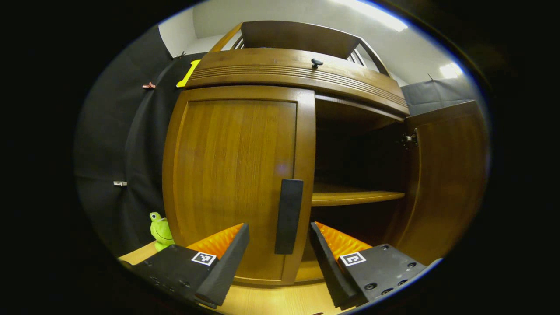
Weighing the spot at pixel (361,235) against the spot at pixel (268,219) for camera distance, the nearer is the spot at pixel (268,219).
Seen from the camera, the spot at pixel (170,153) lies at a depth of 20.3 cm.
Taking depth into account, the spot at pixel (187,142) and the spot at pixel (268,219) are 21.1 cm apart.
The range from the camera to the spot at pixel (187,142) is 21.1 cm.
Measured from the camera, the spot at pixel (295,175) is 22.3 cm away.
The spot at pixel (230,75) is at a depth of 22.2 cm.
